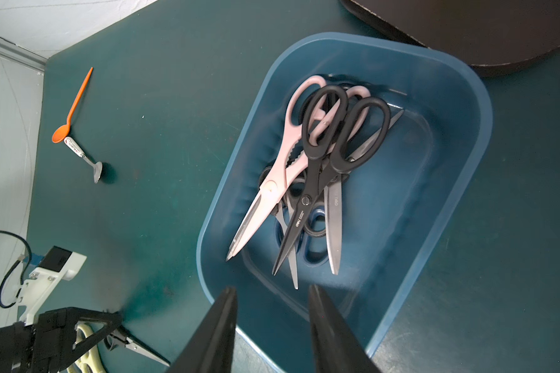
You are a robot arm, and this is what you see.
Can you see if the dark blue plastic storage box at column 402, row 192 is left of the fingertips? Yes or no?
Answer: no
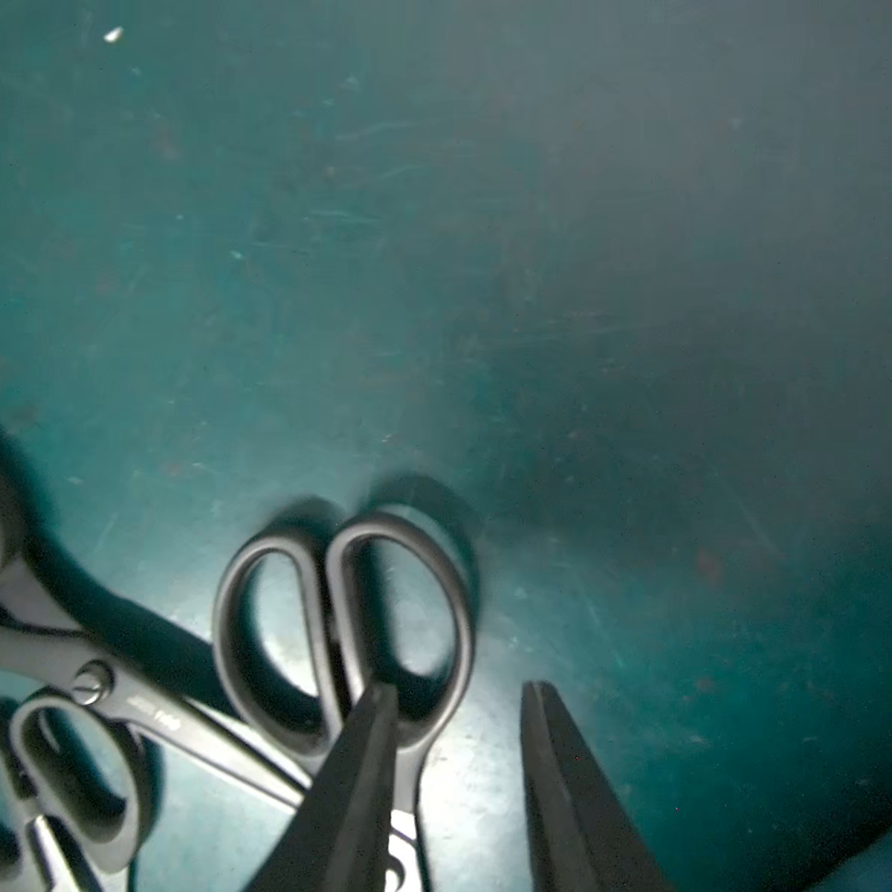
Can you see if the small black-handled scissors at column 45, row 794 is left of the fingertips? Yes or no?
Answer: yes
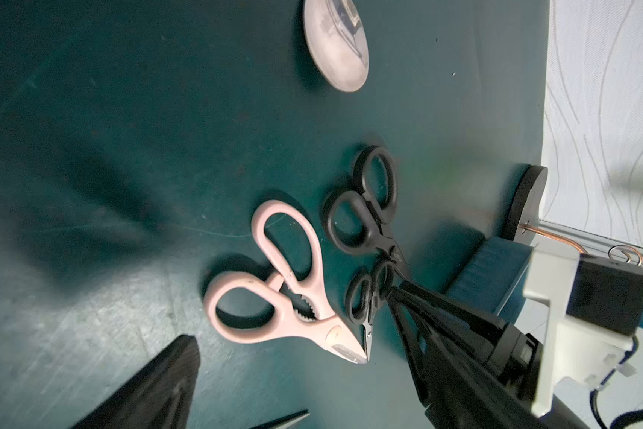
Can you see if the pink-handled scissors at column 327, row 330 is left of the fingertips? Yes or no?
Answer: no
